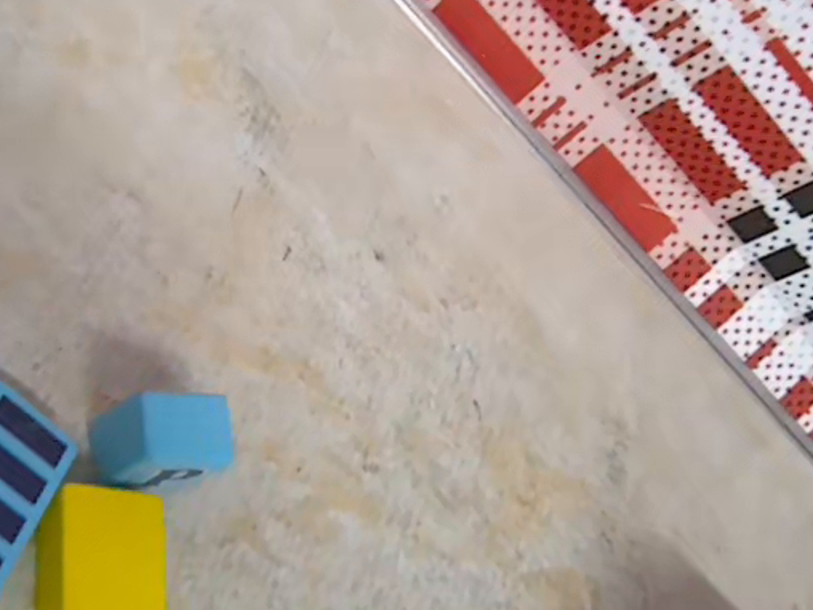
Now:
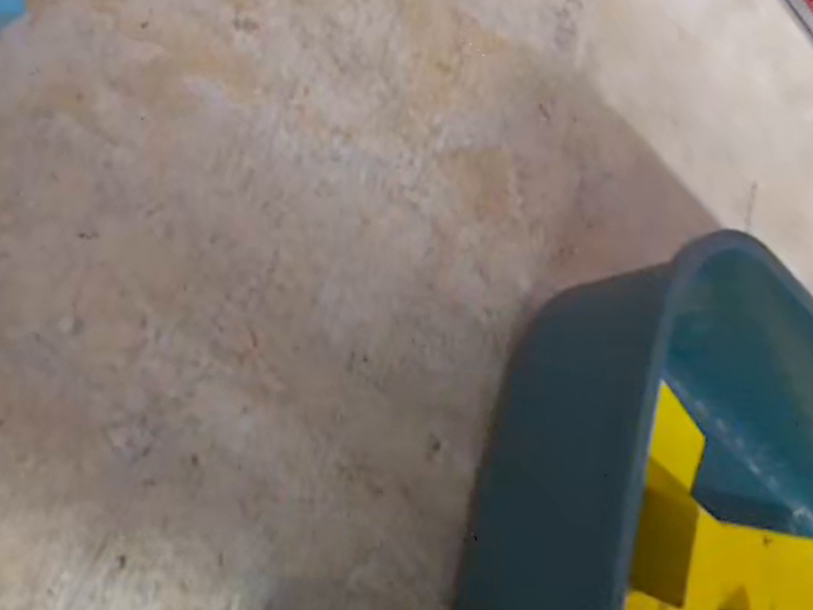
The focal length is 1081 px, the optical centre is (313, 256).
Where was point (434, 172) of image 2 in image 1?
[522, 592]
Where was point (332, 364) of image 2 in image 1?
out of view
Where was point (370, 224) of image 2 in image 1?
out of view
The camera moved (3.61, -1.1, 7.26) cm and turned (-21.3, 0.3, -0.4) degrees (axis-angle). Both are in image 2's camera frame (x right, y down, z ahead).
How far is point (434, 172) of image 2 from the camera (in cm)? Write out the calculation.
In image 1: (522, 592)
Lens distortion: small, but non-square pixels can throw off triangulation
Estimated depth ≈ 34.1 cm
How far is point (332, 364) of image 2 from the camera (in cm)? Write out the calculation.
In image 1: out of view, so can't triangulate
Estimated depth ≈ 30.2 cm
